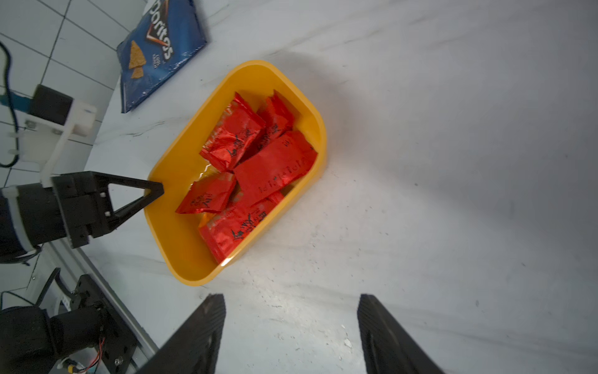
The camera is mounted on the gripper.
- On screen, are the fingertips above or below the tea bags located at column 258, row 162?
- below
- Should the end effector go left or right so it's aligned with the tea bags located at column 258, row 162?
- left
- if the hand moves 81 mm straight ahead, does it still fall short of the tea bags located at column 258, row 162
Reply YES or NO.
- YES
